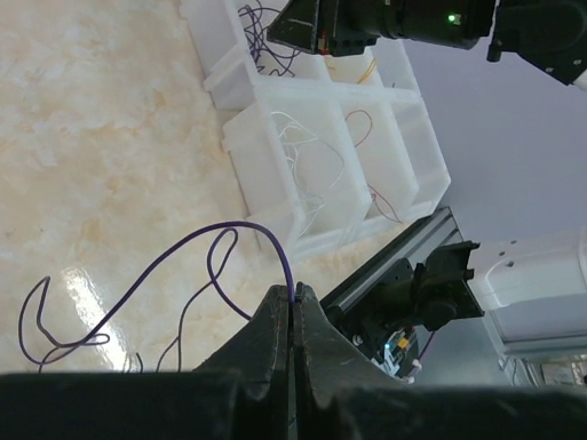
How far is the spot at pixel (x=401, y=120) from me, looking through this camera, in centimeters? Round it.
Approximately 71 centimeters.
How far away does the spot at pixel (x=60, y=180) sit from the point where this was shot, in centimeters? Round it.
Approximately 36 centimeters.
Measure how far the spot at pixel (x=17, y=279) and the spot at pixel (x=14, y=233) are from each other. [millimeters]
Approximately 35 millimeters.
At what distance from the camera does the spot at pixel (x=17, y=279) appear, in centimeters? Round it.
Approximately 32 centimeters.
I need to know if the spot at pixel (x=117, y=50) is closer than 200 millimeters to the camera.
No.
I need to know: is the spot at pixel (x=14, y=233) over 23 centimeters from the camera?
Yes.
